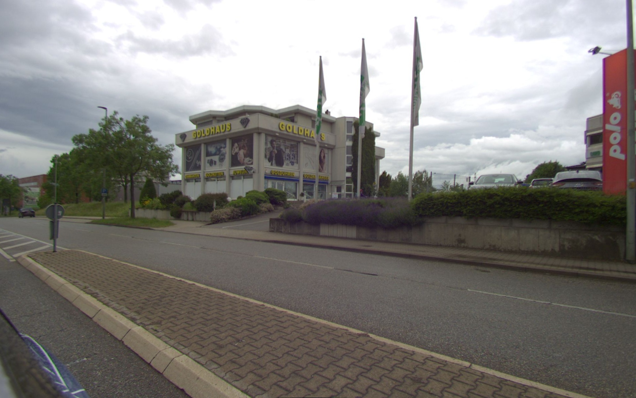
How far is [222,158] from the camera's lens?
39.2 m

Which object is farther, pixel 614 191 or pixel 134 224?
pixel 134 224

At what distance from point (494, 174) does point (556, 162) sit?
74.7 m

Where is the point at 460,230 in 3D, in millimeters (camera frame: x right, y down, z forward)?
(4998, 1057, 11215)

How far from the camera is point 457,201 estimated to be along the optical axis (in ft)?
37.0

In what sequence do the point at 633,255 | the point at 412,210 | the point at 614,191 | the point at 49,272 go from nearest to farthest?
1. the point at 49,272
2. the point at 633,255
3. the point at 614,191
4. the point at 412,210

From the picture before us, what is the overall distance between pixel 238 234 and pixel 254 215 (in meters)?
10.1

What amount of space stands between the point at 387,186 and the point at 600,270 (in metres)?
37.2

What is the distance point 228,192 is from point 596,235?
33940 mm

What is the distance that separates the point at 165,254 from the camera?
9.63m

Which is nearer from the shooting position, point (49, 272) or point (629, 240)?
point (49, 272)

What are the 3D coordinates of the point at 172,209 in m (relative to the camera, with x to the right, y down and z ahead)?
(-14.67, 1.16, 34.57)

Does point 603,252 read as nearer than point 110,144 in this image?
Yes

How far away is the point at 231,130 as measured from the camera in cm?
3683

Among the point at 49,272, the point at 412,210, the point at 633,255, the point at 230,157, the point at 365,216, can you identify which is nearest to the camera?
the point at 49,272

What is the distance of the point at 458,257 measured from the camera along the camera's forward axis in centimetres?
936

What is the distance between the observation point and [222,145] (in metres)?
39.3

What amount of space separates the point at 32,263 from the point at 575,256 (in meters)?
13.8

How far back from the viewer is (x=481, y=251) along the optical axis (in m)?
10.5

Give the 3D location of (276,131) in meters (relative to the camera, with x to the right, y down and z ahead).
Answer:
(-3.95, -7.06, 36.03)

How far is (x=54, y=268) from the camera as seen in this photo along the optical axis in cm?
690

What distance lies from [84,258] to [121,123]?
24189mm

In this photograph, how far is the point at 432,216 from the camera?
11.9 metres
